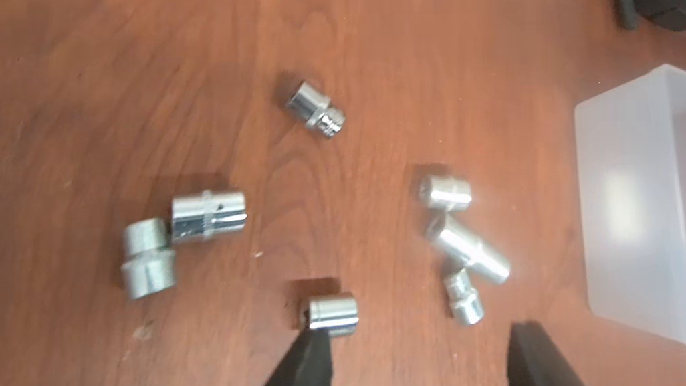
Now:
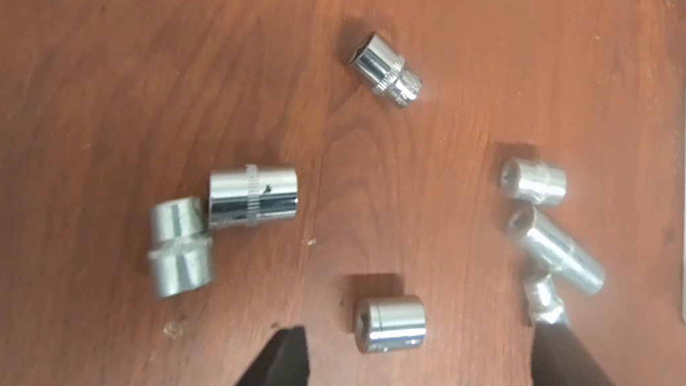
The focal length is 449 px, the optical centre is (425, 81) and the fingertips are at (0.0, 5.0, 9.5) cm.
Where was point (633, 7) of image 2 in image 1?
[522, 49]
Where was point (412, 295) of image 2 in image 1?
[347, 293]
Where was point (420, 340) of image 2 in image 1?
[354, 329]
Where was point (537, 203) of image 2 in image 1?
[448, 209]
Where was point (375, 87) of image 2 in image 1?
[306, 123]
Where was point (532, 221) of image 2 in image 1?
[445, 225]
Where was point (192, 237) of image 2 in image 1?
[157, 250]
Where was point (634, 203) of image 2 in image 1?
[537, 208]
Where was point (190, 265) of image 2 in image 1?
[157, 272]
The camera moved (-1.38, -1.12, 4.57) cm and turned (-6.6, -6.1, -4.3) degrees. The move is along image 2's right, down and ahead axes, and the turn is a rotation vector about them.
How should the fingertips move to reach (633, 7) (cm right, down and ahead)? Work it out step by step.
In image 1: (522, 49)
Lens distortion: small
Corrected for the turn = (522, 49) rotated by (6.6, 6.1, 4.3) degrees = (579, 4)
Disparity in x = 579 - 633 = -54 px
Pixels from centre = 579 - 425 = 154 px
Depth = (focal length · move right - pixels from centre · move ahead) / disparity = (449 · (-1.38) - 154 · 4.57) / (-54) = (-619.62 - 703.78) / (-54) = -1323.4 / (-54) = 24.5 cm
Right of the camera ≈ 11.3 cm
Down from the camera ≈ -3.8 cm
From the fingertips = (right, down, depth) - fingertips = (11.3, -3.8, 24.5) - (0.0, 5.0, 9.5) = (11.3, -8.8, 15.0) cm
Between the fingers? no
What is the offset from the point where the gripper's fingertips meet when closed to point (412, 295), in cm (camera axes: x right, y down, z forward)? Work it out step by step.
In image 1: (347, 293)
Lens distortion: small
Corrected for the turn = (347, 293) rotated by (6.6, 6.1, 4.3) degrees = (385, 226)
Disparity in y = 226 - 295 = -69 px
Pixels from centre = 226 - 81 = 145 px
Depth = (focal length · move down - pixels from centre · move ahead) / disparity = (449 · (-1.12) - 145 · 4.57) / (-69) = (-502.88 - 662.65) / (-69) = -1165.53 / (-69) = 16.9 cm
Right of the camera ≈ -0.5 cm
Down from the camera ≈ 7.6 cm
From the fingertips = (right, down, depth) - fingertips = (-0.5, 7.6, 16.9) - (0.0, 5.0, 9.5) = (-0.5, 2.6, 7.4) cm
Between the fingers? no
